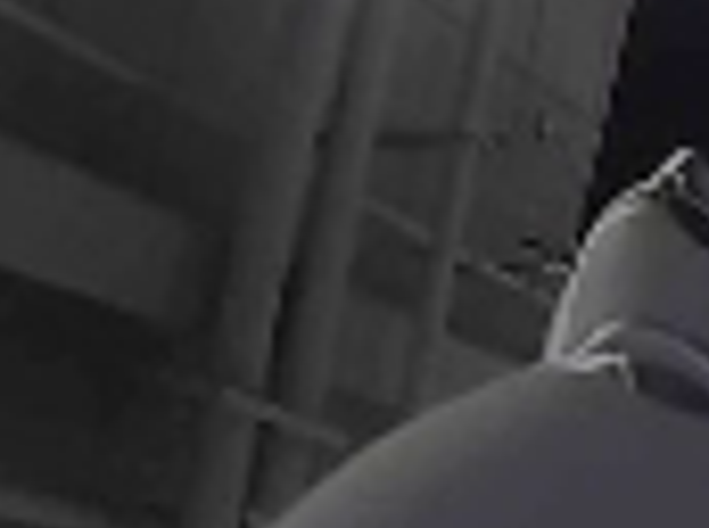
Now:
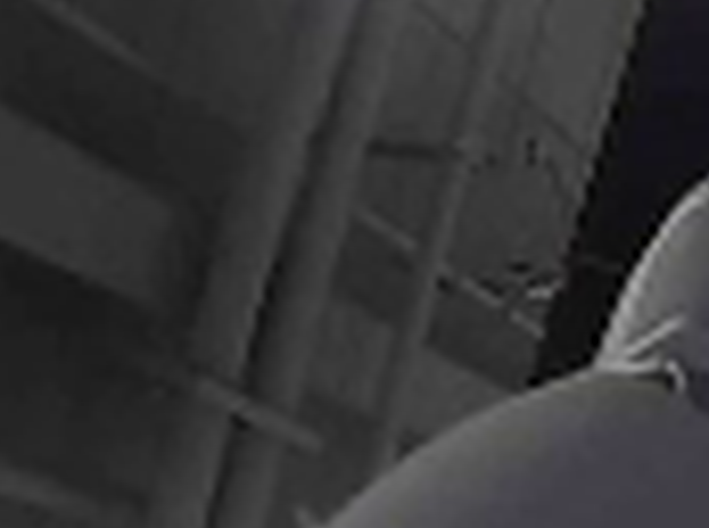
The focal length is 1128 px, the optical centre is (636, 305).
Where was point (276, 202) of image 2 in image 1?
[287, 204]
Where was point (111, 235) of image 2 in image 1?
[125, 255]
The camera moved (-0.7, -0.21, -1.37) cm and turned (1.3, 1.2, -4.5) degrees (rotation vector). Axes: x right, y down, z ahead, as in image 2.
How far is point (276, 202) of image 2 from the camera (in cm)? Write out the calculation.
Same point in image 1: (287, 204)
Lens distortion: too large to triangulate
Depth by eye ≈ 210.3 cm
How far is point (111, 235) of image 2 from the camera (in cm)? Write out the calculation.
Same point in image 1: (125, 255)
Lens distortion: too large to triangulate
Depth by eye ≈ 218.3 cm
